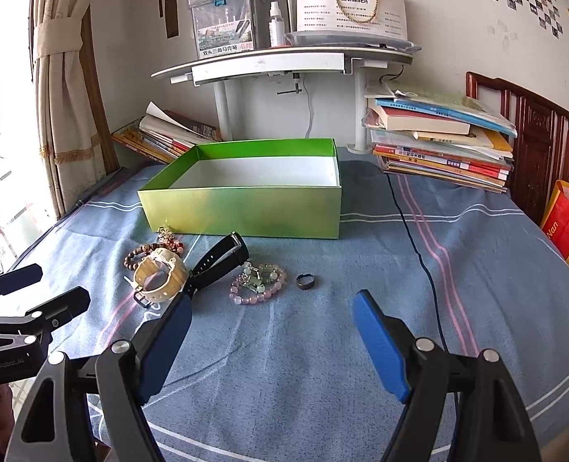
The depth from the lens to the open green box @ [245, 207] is thirty centimetres.
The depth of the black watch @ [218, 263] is twenty-seven centimetres.
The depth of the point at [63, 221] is forty-two centimetres.
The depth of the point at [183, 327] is ten centimetres.
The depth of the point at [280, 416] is fifteen centimetres.
